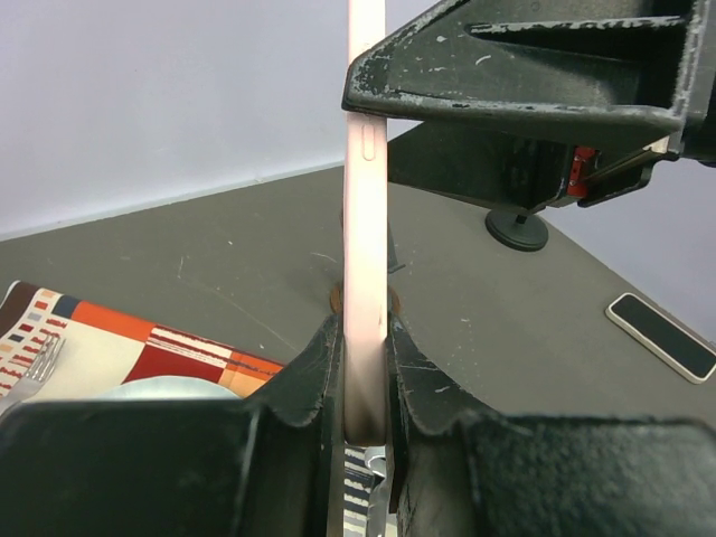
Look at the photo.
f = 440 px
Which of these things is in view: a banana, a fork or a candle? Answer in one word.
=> Fork
Which one is more in the foreground, the phone at (366,201) or the spot at pixel (197,341)?
=> The phone at (366,201)
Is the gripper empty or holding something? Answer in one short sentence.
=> The gripper is holding a long, pale pink object.
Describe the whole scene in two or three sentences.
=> A black gripper holds a long, pale pink object upright above a dark grey table. On the left is a patterned cloth in orange, red, cream and blue with a pale dish and cutlery on it. On the right are a dark-screened phone and a round black base, with a plain pale wall behind the table.
